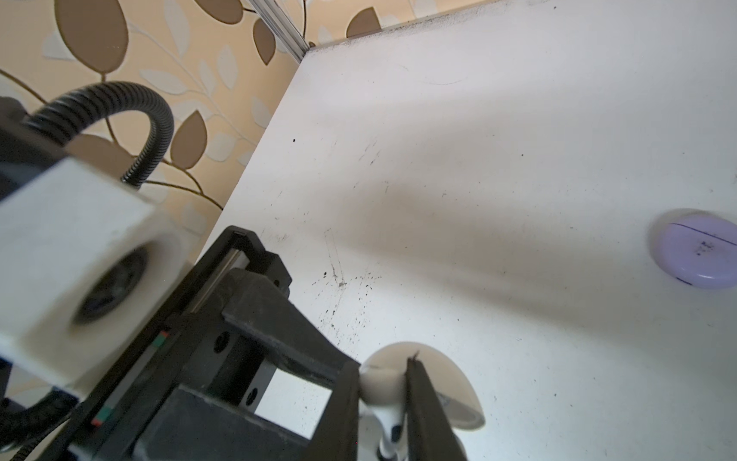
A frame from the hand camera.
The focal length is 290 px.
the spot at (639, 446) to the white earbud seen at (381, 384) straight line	22 cm.
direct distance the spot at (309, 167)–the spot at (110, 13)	38 cm.
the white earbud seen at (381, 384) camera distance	9 cm.
